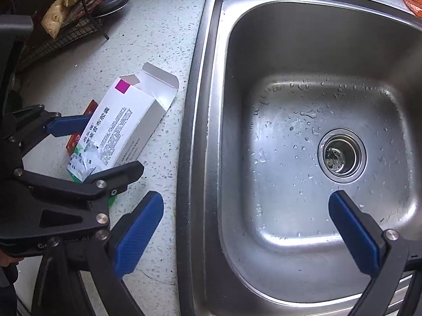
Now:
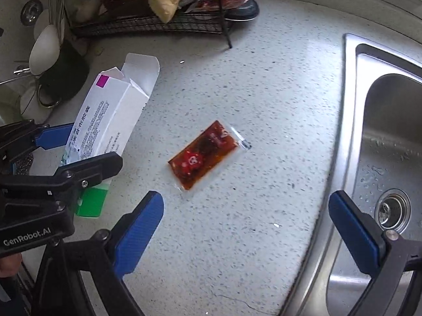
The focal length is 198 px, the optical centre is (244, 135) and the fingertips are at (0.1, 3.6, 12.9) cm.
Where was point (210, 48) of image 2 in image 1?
[94, 46]
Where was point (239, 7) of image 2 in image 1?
[105, 3]
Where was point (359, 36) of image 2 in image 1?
out of view
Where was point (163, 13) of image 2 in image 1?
[49, 32]
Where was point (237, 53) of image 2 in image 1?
[112, 41]
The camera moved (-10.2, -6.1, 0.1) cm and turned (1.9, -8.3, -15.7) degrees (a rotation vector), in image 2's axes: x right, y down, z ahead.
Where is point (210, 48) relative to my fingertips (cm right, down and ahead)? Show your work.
In image 1: (94, 46)
Lens distortion: too large to triangulate
Estimated depth ≈ 23.7 cm
Right of the camera ≈ -4.4 cm
Down from the camera ≈ -11.3 cm
From the fingertips = (right, down, depth) - fingertips = (-4.4, -11.3, 23.7) - (0.1, 3.6, 12.9) = (-4.5, -14.9, 10.8) cm
Is that point where the fingertips would close? no
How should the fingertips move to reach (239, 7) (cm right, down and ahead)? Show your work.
In image 1: (105, 3)
Lens distortion: too large to triangulate
Estimated depth ≈ 22.1 cm
Right of the camera ≈ -0.7 cm
Down from the camera ≈ -16.8 cm
From the fingertips = (right, down, depth) - fingertips = (-0.7, -16.8, 22.1) - (0.1, 3.6, 12.9) = (-0.8, -20.4, 9.2) cm
Is that point where the fingertips would close? no
